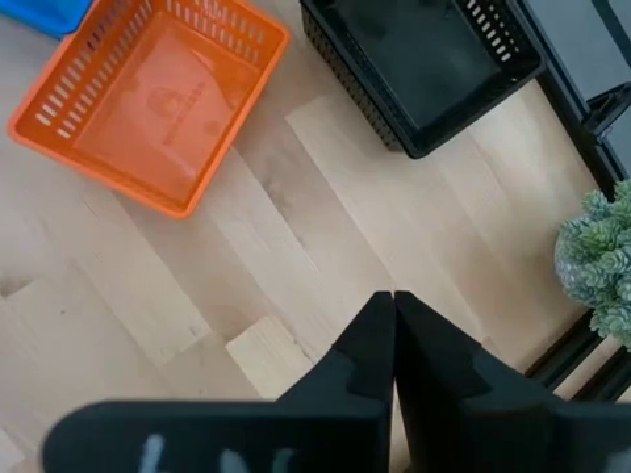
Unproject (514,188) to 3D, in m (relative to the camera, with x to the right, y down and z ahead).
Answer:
(0.192, -0.046, 0.391)

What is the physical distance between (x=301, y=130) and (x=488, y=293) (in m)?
0.222

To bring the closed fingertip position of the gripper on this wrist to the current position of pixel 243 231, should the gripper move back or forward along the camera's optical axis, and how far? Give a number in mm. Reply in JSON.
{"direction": "forward", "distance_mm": 231}

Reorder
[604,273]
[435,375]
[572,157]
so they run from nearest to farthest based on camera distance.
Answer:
[435,375] < [604,273] < [572,157]

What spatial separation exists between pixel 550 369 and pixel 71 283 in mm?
401

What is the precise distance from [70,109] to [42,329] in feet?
0.496

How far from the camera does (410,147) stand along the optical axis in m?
0.308

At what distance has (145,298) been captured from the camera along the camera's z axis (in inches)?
12.67

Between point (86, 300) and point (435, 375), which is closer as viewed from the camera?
point (435, 375)

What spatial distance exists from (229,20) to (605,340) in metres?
0.441

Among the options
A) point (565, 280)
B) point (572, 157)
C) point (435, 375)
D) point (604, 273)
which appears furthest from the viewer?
point (572, 157)

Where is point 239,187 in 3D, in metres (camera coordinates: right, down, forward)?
(-0.058, -0.039, 0.341)

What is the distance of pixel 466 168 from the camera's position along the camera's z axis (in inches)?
15.04

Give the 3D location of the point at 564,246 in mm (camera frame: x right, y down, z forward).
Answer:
(215, 8, 346)

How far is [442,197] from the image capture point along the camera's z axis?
376mm

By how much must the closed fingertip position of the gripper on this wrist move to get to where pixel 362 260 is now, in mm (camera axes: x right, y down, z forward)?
(20, 2, 249)

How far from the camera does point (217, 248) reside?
1.097 feet

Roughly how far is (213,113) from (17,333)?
0.206 meters

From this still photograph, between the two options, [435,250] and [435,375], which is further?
[435,250]

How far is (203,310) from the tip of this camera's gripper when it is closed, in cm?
24.8

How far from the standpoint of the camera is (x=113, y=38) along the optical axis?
0.304 metres

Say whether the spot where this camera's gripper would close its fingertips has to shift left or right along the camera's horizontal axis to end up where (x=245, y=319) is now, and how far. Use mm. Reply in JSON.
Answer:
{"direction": "left", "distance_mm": 74}

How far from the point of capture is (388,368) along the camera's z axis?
63 mm

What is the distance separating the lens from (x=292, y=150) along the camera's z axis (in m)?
0.352

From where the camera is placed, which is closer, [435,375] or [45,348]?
[435,375]

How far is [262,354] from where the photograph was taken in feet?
1.100

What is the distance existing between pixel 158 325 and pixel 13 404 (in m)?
0.101
